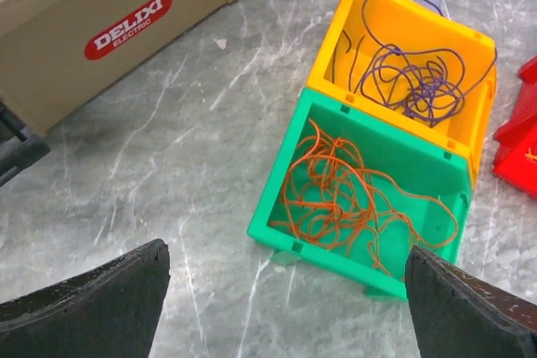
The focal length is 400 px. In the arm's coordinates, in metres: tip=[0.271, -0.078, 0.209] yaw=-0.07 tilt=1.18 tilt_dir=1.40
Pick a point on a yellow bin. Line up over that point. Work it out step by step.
Yellow bin: pixel (332, 47)
Going straight down, the gripper lands at: (240, 288)
Offset right in the picture ~ 0.053 m
Offset up in the picture ~ 0.177 m
Picture right, in the arm's axes = (cos(yaw), sin(yaw)) = (cos(-0.07), sin(-0.07)) = (0.998, -0.070)
Picture up, in the arm's axes = (-sin(yaw), cos(yaw)) = (0.070, 0.998)
Move = offset right * picture right + offset up * picture up = 0.053 * (0.998, -0.070) + 0.177 * (0.070, 0.998) = (0.065, 0.173) m
Target = tip + move = (0.271, -0.078) + (0.065, 0.173) = (0.336, 0.095) m
Length of the move = sqrt(0.065**2 + 0.173**2) = 0.185 m
Lined up before the move (within 0.02 m)? 0.185 >= 0.02, so no
